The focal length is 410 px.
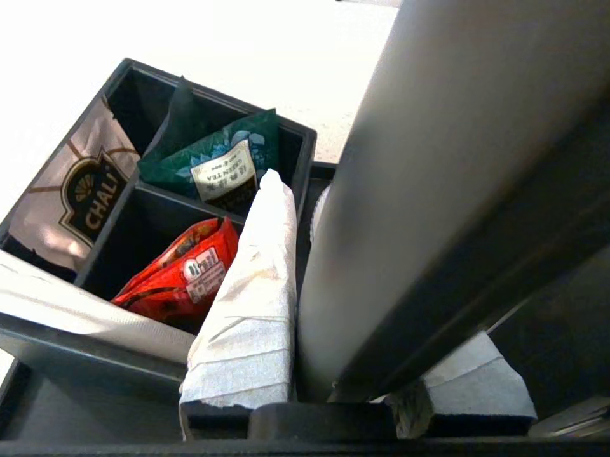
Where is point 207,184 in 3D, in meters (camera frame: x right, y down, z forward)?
(-0.054, -0.024, 0.225)

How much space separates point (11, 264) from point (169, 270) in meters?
0.067

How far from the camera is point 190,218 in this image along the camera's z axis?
0.207m

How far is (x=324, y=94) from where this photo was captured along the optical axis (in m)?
0.335

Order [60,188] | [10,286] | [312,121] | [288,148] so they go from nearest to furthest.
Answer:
[10,286] < [60,188] < [288,148] < [312,121]

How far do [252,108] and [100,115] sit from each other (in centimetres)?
8.1

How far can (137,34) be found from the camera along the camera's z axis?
34.8cm

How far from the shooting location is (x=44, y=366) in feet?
0.611

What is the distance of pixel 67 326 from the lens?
0.499 feet

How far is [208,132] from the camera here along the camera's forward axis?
9.21 inches

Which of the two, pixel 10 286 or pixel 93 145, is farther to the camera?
pixel 93 145

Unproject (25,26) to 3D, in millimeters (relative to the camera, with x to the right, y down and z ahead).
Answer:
(-236, -170, 337)

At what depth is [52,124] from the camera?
28.1cm

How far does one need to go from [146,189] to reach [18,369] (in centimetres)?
10.8

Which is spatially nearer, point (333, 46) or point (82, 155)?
point (82, 155)

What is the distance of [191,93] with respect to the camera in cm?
22.6

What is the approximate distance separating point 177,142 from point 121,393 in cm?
13.2

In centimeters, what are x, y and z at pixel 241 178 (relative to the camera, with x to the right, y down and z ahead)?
(-3.7, -2.9, 23.6)

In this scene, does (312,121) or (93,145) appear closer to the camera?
(93,145)

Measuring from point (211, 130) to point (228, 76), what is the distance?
0.392 ft

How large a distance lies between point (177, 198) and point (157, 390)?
9.0 centimetres

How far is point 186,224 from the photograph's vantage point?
0.691 ft

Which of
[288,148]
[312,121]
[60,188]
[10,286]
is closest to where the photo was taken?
[10,286]
